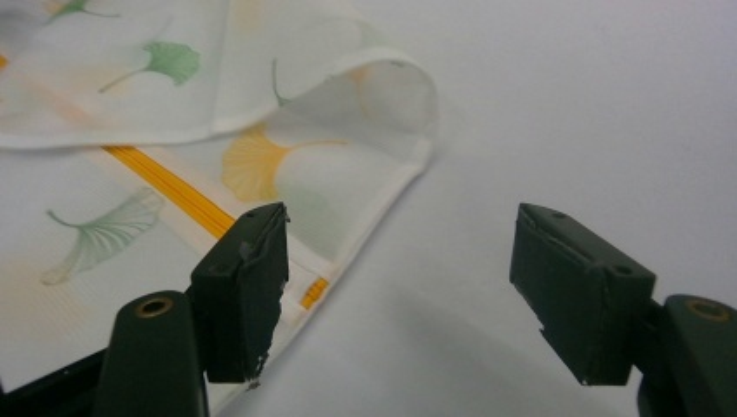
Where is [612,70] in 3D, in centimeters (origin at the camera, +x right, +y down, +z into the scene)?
(13.9, -7.9, 21.4)

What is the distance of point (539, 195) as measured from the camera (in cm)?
16.8

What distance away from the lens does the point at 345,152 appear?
189 mm

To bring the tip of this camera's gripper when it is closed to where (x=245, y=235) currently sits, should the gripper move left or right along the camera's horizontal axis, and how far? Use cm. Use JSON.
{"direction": "left", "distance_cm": 3.5}

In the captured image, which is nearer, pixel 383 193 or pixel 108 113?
pixel 383 193

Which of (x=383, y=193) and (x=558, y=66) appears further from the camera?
(x=558, y=66)

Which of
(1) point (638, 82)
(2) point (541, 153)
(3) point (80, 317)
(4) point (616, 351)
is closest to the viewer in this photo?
(4) point (616, 351)

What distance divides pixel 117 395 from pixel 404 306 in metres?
0.107

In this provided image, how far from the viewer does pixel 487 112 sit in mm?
199

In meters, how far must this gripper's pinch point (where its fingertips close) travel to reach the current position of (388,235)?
0.049

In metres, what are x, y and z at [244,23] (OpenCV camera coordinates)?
(-0.074, -0.110, 0.224)

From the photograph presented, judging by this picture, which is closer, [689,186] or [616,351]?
[616,351]

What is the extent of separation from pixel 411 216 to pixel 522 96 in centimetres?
9.9

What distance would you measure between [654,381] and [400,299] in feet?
0.301

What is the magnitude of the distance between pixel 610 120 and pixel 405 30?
5.34 inches

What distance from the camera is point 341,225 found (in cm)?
16.5

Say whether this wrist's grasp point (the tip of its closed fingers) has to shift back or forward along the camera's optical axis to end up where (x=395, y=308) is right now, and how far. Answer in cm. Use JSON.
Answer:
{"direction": "forward", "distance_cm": 3.2}

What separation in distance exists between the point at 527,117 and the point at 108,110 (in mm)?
237

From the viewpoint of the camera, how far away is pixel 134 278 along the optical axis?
159 millimetres

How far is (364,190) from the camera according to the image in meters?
0.175

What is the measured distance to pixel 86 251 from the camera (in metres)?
0.168

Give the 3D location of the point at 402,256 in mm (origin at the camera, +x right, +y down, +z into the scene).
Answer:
(14, 20, 156)

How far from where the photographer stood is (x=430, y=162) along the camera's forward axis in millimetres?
182

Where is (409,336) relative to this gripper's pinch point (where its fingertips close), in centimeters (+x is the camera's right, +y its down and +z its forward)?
(0.6, 4.0, 2.5)

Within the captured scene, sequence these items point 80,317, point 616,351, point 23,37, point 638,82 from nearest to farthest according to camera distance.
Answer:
1. point 616,351
2. point 80,317
3. point 638,82
4. point 23,37

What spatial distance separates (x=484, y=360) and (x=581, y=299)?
0.071 m

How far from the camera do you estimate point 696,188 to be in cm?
16.5
